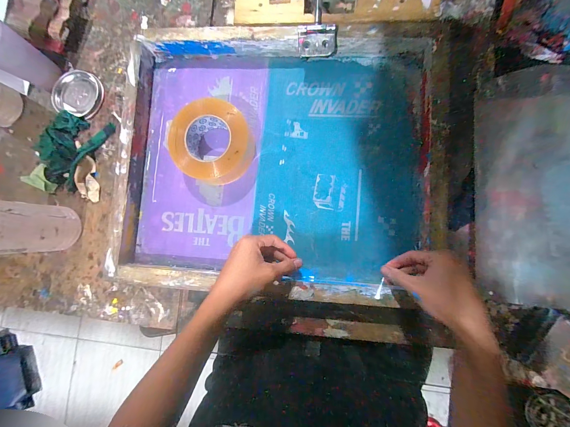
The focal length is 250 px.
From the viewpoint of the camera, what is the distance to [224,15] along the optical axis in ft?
1.593

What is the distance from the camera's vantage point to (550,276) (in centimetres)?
37.5

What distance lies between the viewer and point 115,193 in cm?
43.4

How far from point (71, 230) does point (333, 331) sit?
49.9 cm

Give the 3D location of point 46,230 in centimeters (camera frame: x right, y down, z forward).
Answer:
(-39.0, 2.7, 40.9)

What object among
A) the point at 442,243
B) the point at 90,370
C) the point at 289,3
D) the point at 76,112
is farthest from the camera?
the point at 90,370

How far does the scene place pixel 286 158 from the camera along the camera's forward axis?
44.9 cm

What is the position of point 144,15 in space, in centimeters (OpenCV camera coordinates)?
(-27.7, -38.8, 49.1)

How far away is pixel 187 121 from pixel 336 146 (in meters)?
0.257

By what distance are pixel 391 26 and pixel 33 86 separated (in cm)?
68.0

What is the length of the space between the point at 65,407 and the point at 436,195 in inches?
62.65

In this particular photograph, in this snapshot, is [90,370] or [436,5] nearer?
[436,5]

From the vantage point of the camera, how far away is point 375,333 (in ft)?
1.374

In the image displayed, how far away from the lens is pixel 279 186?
44.5 cm

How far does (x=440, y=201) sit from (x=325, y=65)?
30.4 cm

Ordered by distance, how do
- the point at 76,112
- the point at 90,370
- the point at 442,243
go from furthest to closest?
the point at 90,370, the point at 76,112, the point at 442,243

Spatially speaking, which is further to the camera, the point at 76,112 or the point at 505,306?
the point at 76,112

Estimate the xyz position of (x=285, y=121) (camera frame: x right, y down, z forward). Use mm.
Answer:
(1, -168, 452)

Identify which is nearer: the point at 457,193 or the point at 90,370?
the point at 457,193

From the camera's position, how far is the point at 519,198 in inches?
15.75

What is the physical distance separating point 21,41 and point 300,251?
619mm

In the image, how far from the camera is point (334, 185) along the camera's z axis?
0.435m

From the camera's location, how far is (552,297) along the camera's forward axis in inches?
14.86
